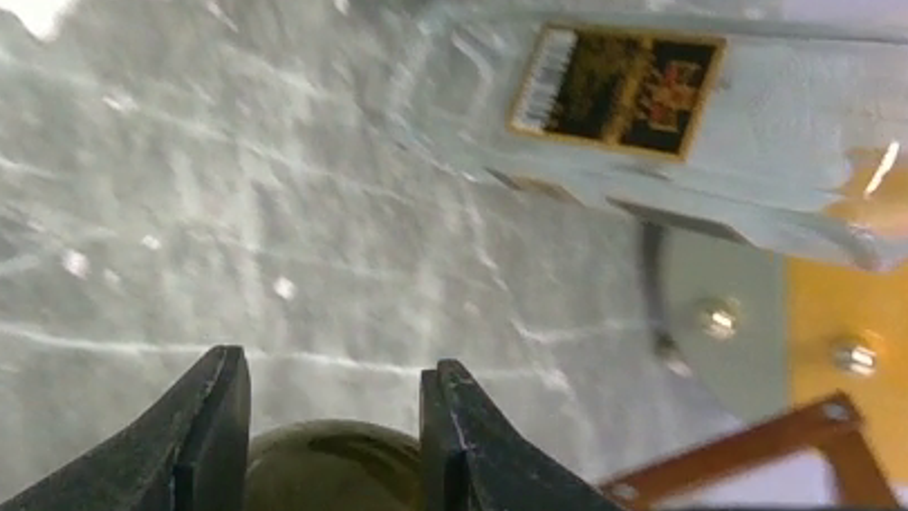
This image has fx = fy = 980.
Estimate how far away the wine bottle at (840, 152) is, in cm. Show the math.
Physical span ≈ 7.2 cm
Edges: (821, 257), (863, 28)
Span in the image = √((863 − 821)² + (257 − 28)²) = 233 px
Depth = focal length × physical span ÷ span in the image = 980 × 7.2 ÷ 233 = 30.3 cm
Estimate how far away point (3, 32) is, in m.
0.275
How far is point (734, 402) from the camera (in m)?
0.614
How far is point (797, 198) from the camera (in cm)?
29.9
